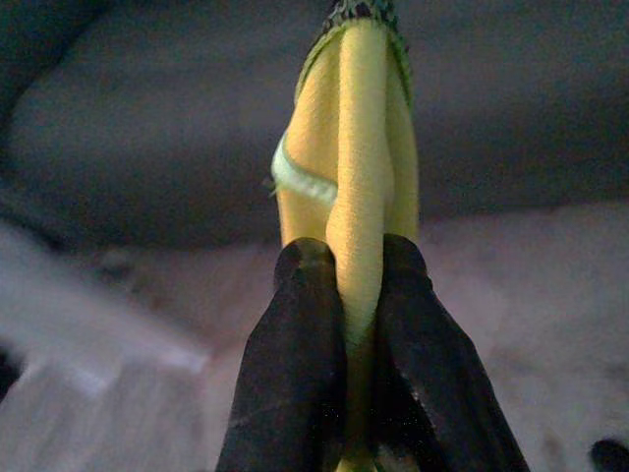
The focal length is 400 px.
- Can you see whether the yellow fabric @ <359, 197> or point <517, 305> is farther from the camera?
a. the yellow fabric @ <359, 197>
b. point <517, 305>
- b
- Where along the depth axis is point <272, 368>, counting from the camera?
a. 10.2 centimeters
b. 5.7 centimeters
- b
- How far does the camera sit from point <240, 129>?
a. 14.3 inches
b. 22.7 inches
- b
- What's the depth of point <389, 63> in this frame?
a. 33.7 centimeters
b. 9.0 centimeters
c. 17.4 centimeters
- b
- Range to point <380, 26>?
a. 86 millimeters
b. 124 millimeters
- a
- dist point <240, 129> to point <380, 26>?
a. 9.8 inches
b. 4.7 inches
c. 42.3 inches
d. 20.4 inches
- d
